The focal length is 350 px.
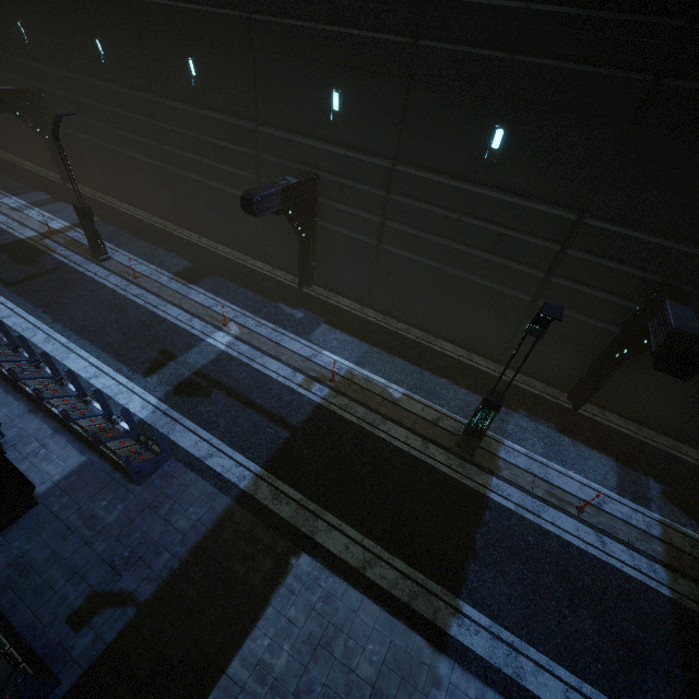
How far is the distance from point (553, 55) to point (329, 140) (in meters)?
7.03

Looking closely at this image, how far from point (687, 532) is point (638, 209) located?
8.93 meters

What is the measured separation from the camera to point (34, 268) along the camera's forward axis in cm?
1508

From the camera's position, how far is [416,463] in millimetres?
10227

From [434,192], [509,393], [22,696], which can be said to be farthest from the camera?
[509,393]

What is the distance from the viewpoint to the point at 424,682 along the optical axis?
675 cm

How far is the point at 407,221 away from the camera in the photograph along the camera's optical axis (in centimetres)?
1255

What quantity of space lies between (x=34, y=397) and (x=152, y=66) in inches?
559

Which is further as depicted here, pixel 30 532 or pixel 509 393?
pixel 509 393

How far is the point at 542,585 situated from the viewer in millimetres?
8219

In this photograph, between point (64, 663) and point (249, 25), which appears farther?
point (249, 25)

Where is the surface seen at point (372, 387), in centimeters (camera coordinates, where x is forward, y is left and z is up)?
(1226, -82, -132)

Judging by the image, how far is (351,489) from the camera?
9.41 metres

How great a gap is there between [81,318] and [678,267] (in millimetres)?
19319

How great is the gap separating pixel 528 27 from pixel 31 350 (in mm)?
16386

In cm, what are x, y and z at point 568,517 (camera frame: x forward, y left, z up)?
(958, -600, -459)

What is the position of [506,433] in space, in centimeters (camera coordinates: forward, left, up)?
(1143, -513, -273)

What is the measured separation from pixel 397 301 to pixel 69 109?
804 inches

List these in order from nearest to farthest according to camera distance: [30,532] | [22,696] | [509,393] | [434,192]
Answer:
[22,696], [30,532], [434,192], [509,393]

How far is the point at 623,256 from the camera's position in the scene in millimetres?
9914

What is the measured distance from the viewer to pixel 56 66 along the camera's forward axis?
1795 cm

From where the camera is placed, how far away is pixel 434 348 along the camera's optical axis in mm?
14164

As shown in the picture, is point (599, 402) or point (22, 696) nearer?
point (22, 696)
